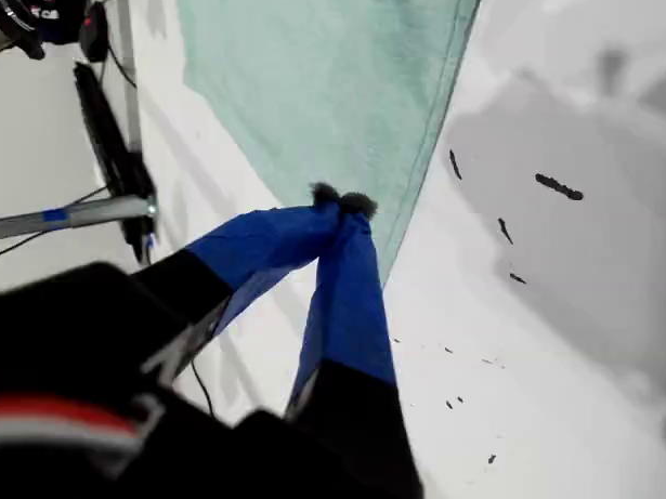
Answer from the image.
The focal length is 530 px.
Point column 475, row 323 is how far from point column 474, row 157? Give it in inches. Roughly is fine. It's about 2 in.
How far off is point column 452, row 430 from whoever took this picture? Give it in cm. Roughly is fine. The depth is 19 cm.
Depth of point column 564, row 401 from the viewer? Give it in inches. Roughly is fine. I'd say 6 in.
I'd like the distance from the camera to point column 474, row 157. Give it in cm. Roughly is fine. It's 15 cm away.
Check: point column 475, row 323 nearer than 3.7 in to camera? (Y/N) N
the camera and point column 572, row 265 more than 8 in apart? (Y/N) N
